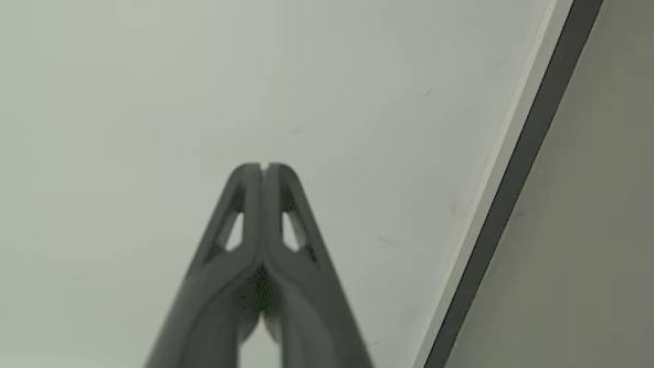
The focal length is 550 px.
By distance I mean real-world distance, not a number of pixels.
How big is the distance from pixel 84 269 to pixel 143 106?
320 mm

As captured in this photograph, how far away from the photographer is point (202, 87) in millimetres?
702

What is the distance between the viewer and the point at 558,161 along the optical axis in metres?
0.811

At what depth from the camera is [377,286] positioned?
98.3 cm

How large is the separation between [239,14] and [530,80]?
40.9 centimetres

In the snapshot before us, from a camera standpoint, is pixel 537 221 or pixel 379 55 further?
pixel 537 221

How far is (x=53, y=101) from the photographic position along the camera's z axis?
675mm

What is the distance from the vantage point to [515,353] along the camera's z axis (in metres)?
0.903

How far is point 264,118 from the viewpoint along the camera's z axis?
747 millimetres

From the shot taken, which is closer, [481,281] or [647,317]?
[647,317]

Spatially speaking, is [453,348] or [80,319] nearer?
[80,319]

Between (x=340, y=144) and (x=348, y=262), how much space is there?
0.784 feet

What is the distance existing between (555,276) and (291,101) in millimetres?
450

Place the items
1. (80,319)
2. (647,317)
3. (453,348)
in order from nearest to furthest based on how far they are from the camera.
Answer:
(647,317), (80,319), (453,348)

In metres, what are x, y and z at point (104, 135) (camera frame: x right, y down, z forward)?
(-0.307, -0.066, 0.719)

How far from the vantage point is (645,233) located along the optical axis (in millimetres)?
657

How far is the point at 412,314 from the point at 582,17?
1.911 feet

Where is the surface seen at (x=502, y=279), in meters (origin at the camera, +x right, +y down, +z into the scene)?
(0.285, 0.155, 0.942)

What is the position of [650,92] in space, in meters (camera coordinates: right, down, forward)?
(0.368, -0.106, 0.650)

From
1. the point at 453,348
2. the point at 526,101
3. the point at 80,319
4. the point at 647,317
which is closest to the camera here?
the point at 647,317

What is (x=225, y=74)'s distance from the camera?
0.698 m

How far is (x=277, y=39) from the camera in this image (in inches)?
26.76

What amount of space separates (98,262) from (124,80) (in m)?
0.330
